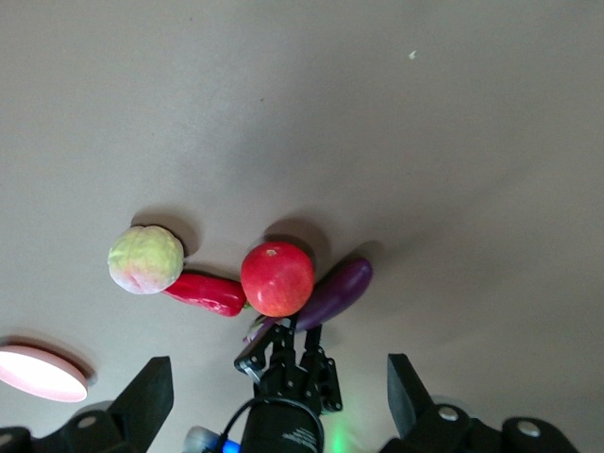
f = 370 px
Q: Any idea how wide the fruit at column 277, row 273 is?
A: approx. 7.2 cm
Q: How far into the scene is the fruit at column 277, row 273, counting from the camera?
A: approx. 34.8 cm
